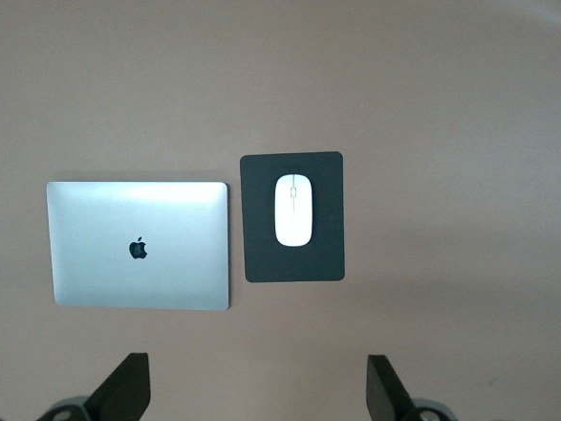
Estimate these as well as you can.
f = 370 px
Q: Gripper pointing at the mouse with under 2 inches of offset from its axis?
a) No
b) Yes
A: a
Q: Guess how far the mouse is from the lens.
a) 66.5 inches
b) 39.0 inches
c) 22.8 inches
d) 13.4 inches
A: c
